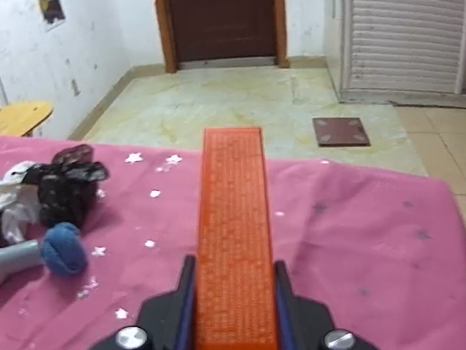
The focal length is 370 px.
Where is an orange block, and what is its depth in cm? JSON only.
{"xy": [234, 315], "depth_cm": 9.7}
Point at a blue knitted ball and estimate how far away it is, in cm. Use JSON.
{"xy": [64, 256], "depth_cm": 21.8}
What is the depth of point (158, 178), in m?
0.306
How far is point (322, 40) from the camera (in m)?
2.355
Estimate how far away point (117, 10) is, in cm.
232.0
